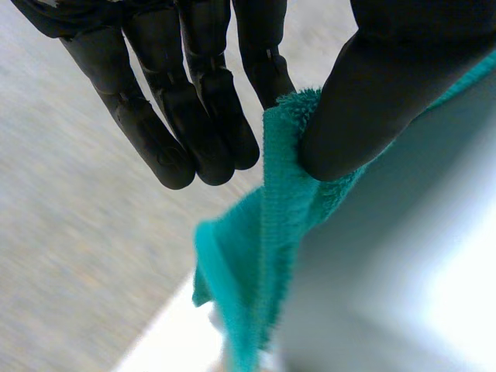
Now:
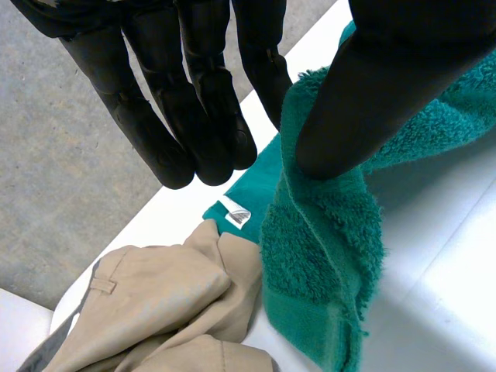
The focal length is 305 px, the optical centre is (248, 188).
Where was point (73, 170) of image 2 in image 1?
[89, 281]
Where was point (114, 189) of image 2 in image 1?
[132, 298]
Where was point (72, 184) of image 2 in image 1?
[88, 297]
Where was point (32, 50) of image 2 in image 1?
[57, 167]
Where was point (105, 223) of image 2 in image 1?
[122, 338]
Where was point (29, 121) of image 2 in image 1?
[48, 234]
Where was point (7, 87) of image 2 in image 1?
[31, 204]
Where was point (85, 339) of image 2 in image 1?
out of view
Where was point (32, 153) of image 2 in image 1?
[48, 266]
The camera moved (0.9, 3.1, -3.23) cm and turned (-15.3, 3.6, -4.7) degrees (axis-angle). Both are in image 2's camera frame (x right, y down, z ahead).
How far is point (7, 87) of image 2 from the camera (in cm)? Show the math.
Match in image 1: (31, 204)
Lens distortion: small
With the camera's turn undone = (31, 204) rotated by (15.3, -3.6, 4.7) degrees = (-4, 100)
Parallax in y = 100 - 87 = 13 px
Pixels from centre = 100 - 188 = -88 px
Depth = (focal length * move down - pixels from centre * move ahead) / parallax = (305 * 3.1 - (-88) * (-3.23)) / 13 = (945.5 - 284.24) / 13 = 661.26 / 13 = 50.9 cm
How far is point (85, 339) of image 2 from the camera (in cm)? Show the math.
Match in image 1: out of view, so can't triangulate
Depth ≈ 22.9 cm
